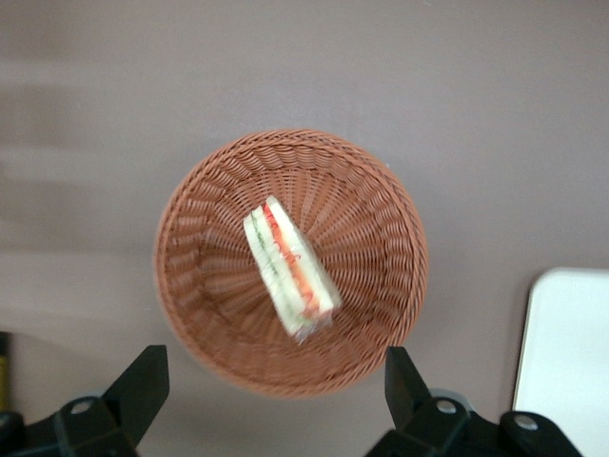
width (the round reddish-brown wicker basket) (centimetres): 28.9
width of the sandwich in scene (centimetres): 5.4
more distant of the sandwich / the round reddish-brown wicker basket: round reddish-brown wicker basket
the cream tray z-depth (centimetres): 45.8
